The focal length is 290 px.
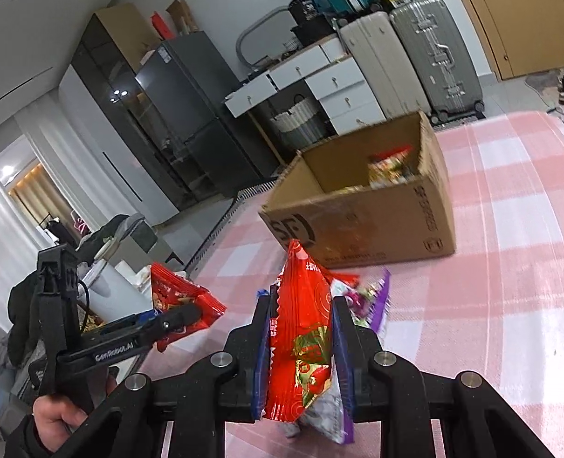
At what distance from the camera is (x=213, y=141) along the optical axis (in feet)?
8.354

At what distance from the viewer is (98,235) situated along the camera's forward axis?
1.913m

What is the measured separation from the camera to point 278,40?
2126mm

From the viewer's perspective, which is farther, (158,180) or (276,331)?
(158,180)

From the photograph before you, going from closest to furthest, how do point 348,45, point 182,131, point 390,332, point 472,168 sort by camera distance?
point 390,332 < point 472,168 < point 348,45 < point 182,131

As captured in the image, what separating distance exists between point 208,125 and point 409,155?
241.3 cm

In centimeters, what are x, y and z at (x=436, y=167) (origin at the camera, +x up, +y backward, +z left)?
(7.1, -28.8, -17.6)

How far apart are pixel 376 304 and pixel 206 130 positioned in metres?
2.568

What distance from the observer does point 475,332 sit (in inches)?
8.05

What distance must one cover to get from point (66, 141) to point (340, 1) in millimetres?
3691

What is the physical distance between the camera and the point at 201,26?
7.445 ft

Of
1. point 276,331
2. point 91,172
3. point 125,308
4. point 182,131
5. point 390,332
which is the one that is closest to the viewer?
point 276,331

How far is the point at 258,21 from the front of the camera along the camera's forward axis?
6.795 ft

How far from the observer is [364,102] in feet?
6.302

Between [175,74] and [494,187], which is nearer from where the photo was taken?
[494,187]

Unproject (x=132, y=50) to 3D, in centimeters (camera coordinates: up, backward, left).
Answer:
(178.0, -215.8, 152.8)

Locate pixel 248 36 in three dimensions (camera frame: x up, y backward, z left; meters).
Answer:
(1.776, -2.197, 0.338)

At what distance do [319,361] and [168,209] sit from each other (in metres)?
3.694

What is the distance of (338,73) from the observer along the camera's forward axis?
1.837 meters

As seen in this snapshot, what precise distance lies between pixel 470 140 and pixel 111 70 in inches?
130.90

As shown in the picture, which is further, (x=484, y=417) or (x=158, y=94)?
(x=158, y=94)

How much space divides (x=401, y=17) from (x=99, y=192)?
3.914 m

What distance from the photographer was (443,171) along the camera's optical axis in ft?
1.109
